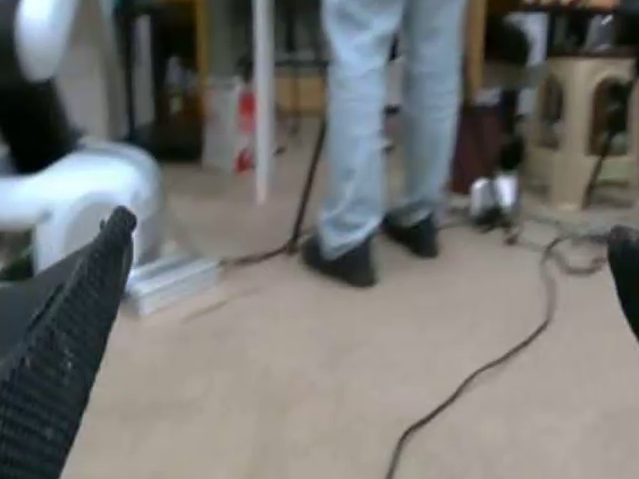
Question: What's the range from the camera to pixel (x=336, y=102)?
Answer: Approximately 131.8 cm.

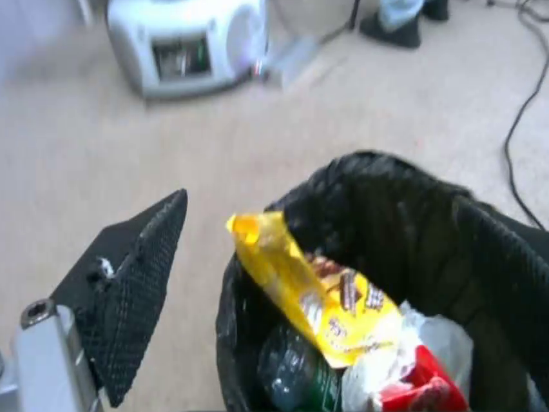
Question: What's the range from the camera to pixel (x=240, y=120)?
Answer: Approximately 93.1 cm.

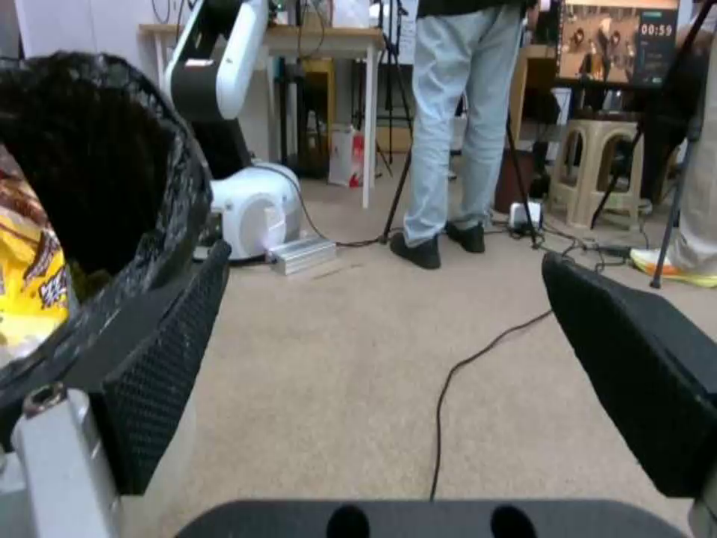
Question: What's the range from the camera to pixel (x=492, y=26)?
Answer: Approximately 121.1 cm.

